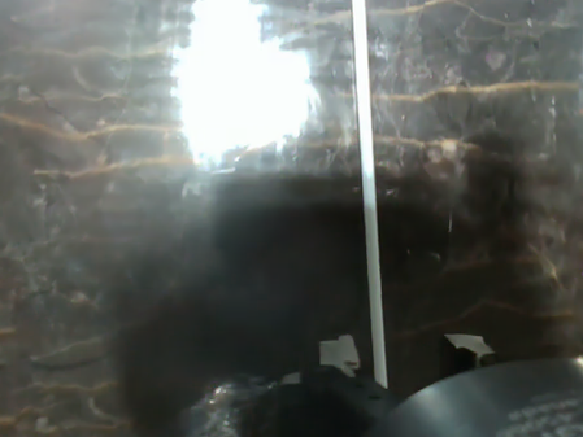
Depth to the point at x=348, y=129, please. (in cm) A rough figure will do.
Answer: 26 centimeters
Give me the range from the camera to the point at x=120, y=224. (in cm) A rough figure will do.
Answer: 26 centimeters
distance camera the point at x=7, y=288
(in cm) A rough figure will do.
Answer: 26 centimeters
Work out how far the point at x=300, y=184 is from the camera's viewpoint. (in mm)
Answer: 266 millimeters
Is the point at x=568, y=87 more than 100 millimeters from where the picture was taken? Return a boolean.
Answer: true
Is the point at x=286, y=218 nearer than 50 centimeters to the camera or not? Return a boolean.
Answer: true
